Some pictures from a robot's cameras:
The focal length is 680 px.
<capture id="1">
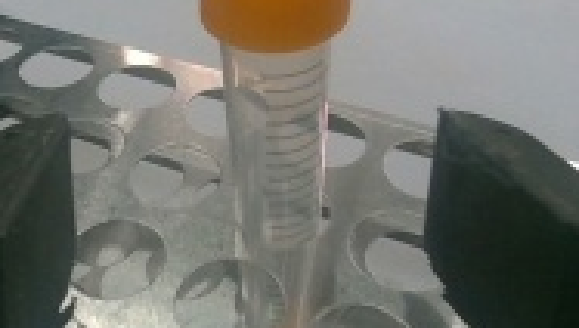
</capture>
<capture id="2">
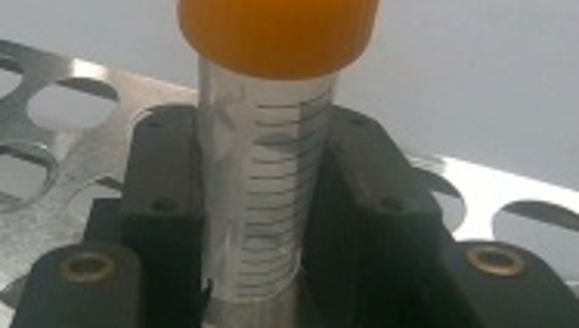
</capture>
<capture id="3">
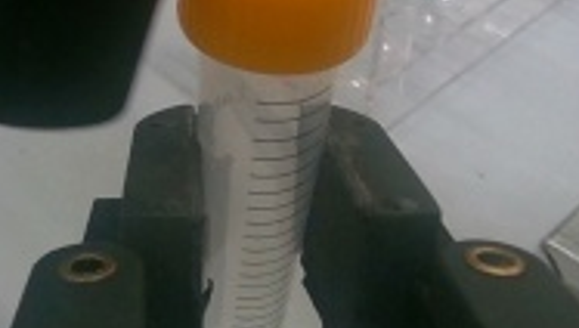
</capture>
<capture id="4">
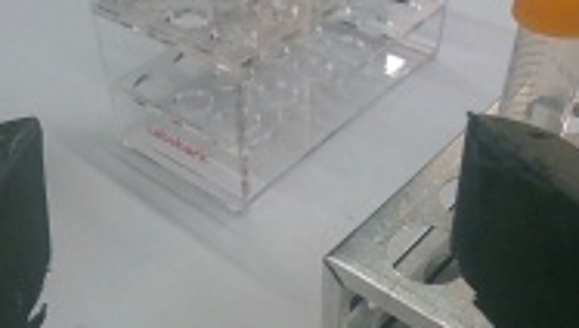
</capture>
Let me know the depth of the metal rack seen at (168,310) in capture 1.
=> Somewhere near 11.2 centimeters.
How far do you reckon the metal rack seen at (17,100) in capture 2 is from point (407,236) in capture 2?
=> 9.2 centimeters or so.
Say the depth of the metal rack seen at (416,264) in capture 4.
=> Roughly 16.0 centimeters.
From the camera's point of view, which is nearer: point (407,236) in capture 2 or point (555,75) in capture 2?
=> Should be point (407,236) in capture 2.
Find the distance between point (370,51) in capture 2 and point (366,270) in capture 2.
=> Estimated: 21.7 centimeters.
